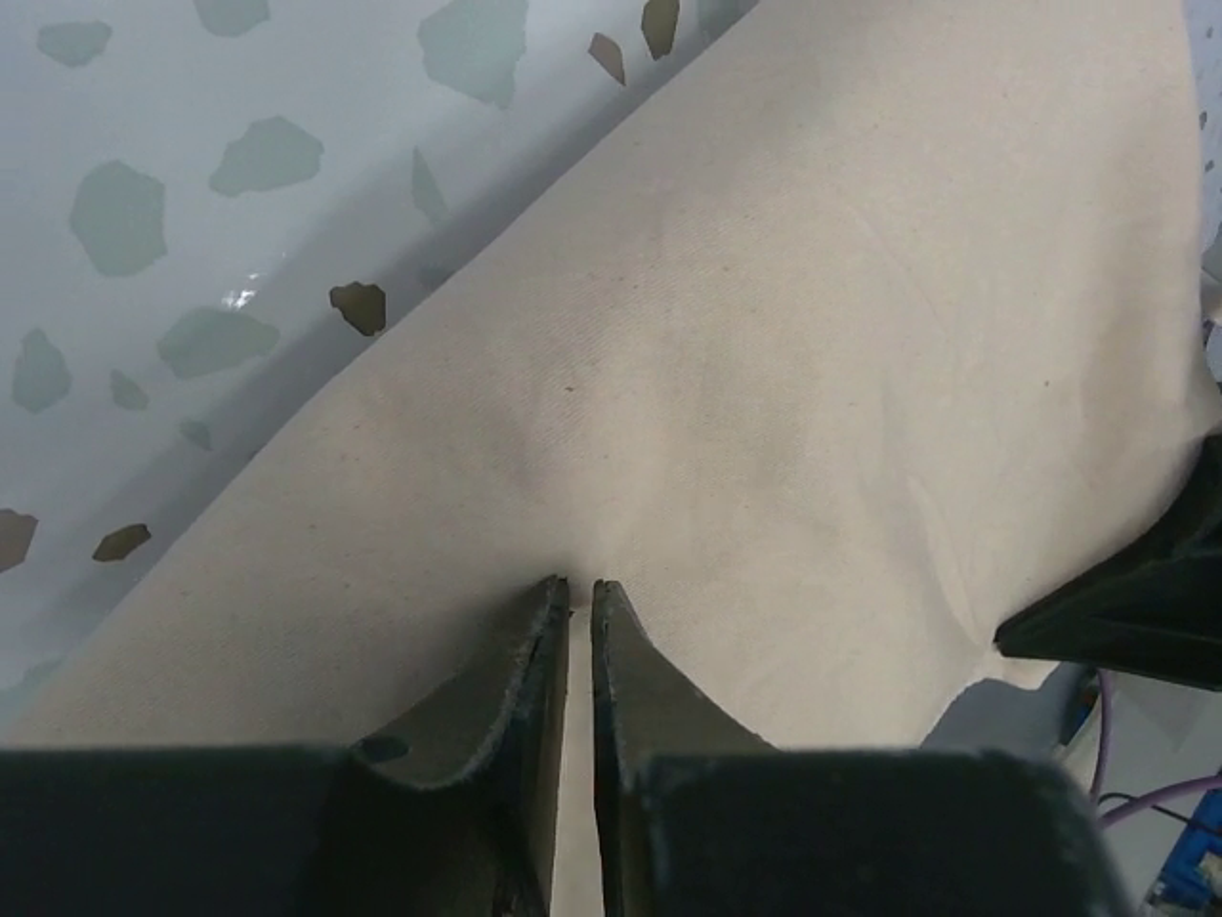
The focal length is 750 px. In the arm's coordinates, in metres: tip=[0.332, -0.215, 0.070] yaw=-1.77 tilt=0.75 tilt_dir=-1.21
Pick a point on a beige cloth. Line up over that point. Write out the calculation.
Beige cloth: pixel (829, 367)
Going straight down, the gripper lands at: (566, 574)
Gap right in the picture ≈ 0.076 m
Gap up in the picture ≈ 0.029 m
Picture right, in the arm's axes = (cos(yaw), sin(yaw)) = (cos(-1.77), sin(-1.77)) = (-0.198, -0.980)
Picture up, in the arm's axes = (-sin(yaw), cos(yaw)) = (0.980, -0.198)
Move = gap right * picture right + gap up * picture up = 0.076 * (-0.198, -0.980) + 0.029 * (0.980, -0.198) = (0.013, -0.080) m
Goal = tip + move = (0.332, -0.215) + (0.013, -0.080) = (0.345, -0.295) m
Distance to move = sqrt(0.013^2 + (-0.080)^2) = 0.081 m
Lined up already (within 0.02 m)? 0.081 >= 0.02, so no
